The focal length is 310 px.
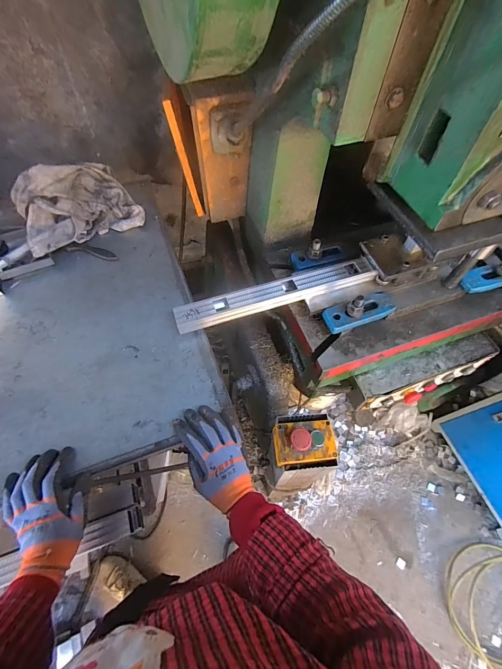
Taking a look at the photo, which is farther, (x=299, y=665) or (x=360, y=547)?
(x=360, y=547)

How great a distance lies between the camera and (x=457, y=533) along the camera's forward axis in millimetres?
1164

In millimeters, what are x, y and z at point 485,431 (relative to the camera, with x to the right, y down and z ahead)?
(813, 335, 1071)

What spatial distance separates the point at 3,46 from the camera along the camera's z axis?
920mm

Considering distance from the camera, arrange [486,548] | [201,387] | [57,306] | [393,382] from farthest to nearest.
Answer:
[486,548] > [393,382] > [57,306] > [201,387]

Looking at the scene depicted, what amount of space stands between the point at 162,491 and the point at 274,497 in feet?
1.422

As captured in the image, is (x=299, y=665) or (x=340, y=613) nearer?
(x=299, y=665)

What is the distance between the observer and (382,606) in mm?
329

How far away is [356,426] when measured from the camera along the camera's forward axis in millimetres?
1332

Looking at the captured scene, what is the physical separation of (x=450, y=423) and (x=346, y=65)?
4.232 feet

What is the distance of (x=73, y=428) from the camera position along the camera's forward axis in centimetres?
49.9

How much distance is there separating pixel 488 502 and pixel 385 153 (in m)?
1.325

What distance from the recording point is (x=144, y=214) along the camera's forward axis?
0.693m

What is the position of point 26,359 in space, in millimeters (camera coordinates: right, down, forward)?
(-403, 44, 557)

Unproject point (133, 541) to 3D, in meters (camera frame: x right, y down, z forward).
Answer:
(-0.431, 0.759, 1.136)

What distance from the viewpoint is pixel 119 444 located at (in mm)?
486

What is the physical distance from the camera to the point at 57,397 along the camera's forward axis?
0.521 m

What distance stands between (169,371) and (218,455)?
0.170 m

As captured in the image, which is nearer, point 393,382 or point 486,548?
point 393,382

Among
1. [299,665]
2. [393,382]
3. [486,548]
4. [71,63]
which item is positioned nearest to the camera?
[299,665]

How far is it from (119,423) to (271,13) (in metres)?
0.576

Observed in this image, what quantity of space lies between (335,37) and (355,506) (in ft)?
4.448

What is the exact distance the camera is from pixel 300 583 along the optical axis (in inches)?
14.11
